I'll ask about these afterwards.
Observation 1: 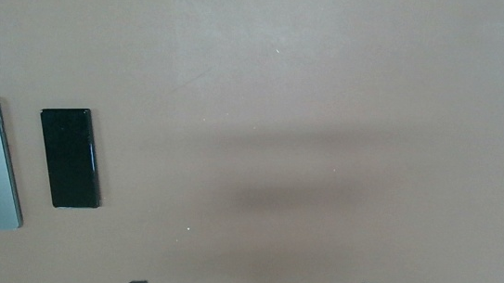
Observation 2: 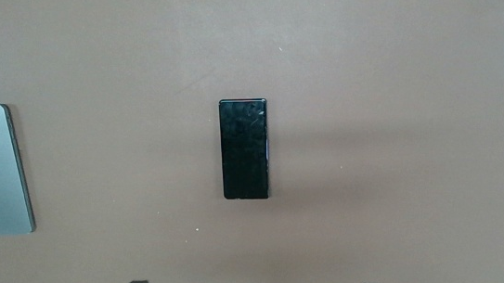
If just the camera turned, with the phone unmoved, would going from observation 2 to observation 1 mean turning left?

no

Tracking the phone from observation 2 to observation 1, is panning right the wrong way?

yes

